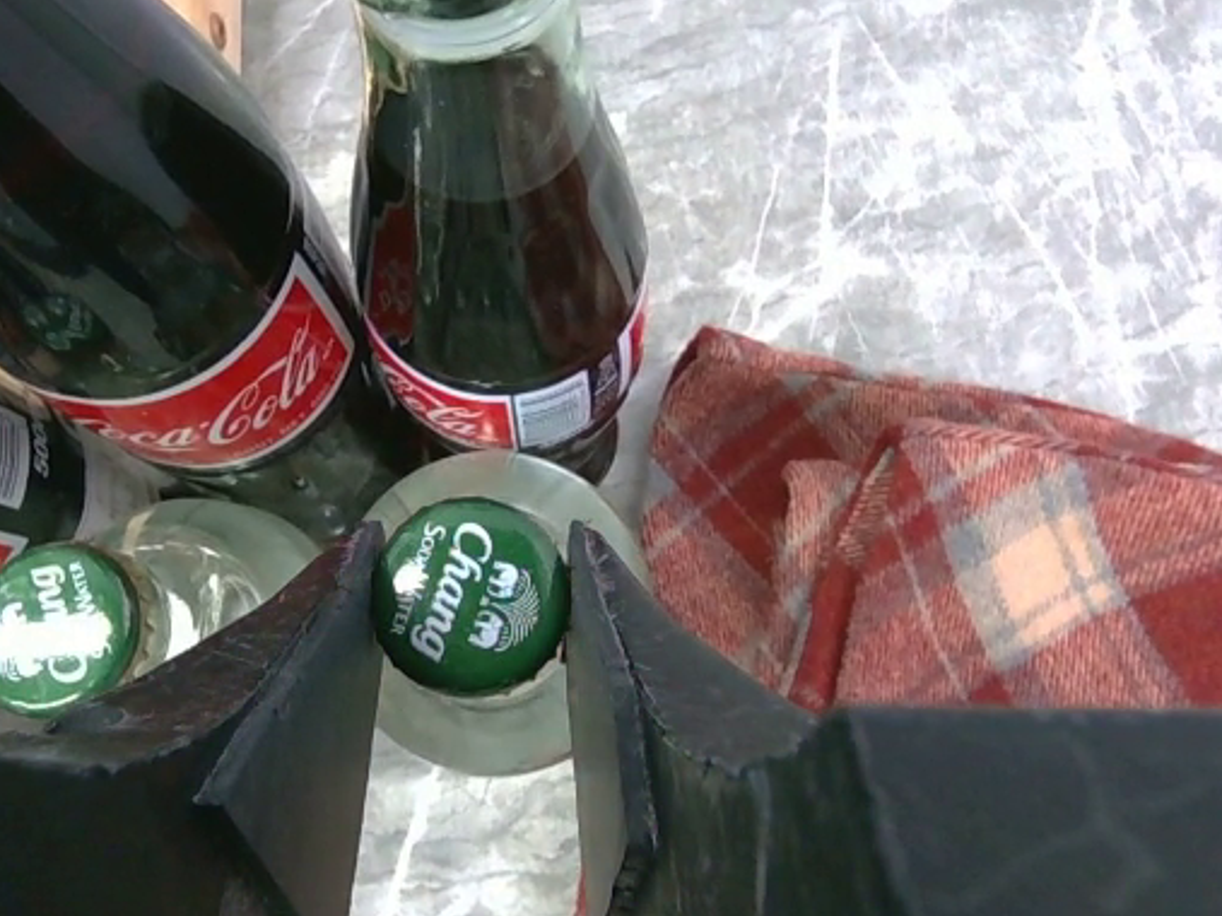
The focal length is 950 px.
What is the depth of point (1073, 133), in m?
0.342
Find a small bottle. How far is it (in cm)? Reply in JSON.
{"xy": [471, 584], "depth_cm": 12.8}
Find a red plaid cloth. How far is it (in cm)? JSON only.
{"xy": [878, 541], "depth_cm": 27.0}
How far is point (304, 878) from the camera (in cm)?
9.8
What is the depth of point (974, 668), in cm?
26.4
